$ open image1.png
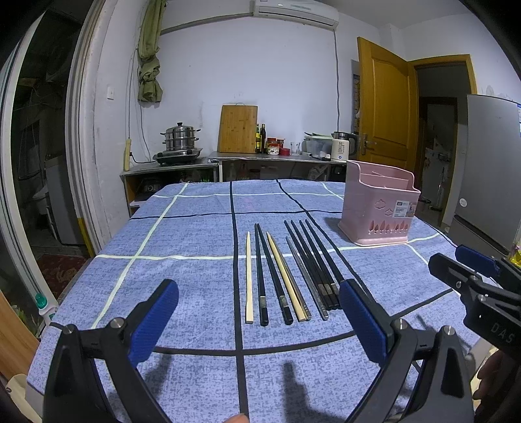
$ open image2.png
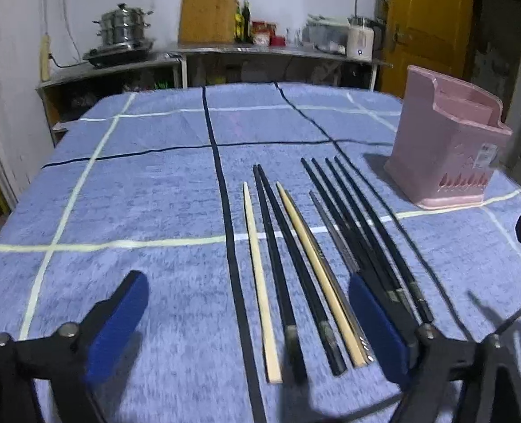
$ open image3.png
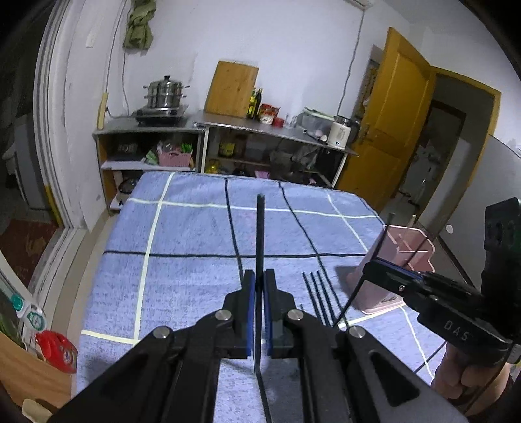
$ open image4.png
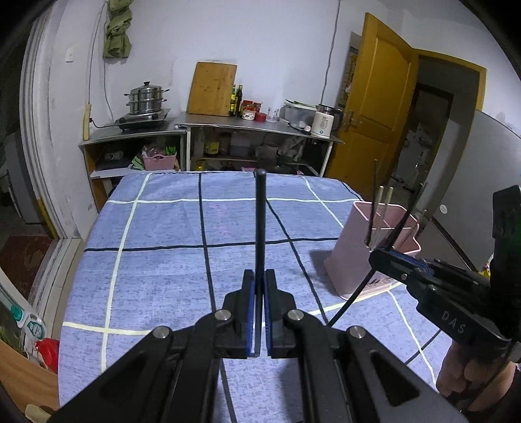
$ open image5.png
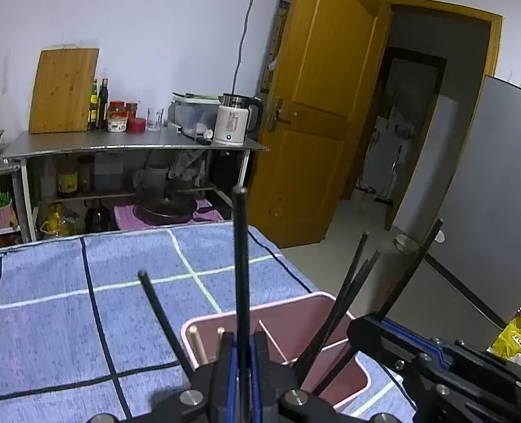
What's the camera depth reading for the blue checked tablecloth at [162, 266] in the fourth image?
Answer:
~29.6 centimeters
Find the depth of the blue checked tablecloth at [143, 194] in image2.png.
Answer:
~25.5 centimeters
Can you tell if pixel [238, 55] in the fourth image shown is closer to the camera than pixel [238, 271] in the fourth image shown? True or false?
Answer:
false
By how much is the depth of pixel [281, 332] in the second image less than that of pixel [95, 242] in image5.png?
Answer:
28.2 centimeters
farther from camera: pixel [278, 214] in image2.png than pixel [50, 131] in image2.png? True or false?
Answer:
false
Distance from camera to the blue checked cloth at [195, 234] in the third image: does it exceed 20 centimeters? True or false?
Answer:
true
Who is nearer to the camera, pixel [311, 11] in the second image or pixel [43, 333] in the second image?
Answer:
pixel [43, 333] in the second image
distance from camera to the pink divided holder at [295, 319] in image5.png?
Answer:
~25.1 centimeters
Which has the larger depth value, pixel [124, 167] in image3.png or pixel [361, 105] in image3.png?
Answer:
pixel [361, 105] in image3.png
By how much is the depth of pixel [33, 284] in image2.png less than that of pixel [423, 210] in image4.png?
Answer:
207.2 centimeters
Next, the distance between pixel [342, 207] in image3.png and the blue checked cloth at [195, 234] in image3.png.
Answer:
~46.2 centimeters
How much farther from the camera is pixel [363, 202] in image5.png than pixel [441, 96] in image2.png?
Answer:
332.9 centimeters
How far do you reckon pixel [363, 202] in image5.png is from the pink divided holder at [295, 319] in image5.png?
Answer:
~356.0 centimeters
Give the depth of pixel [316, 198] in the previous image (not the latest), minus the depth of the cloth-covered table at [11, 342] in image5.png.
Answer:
33.4 centimeters
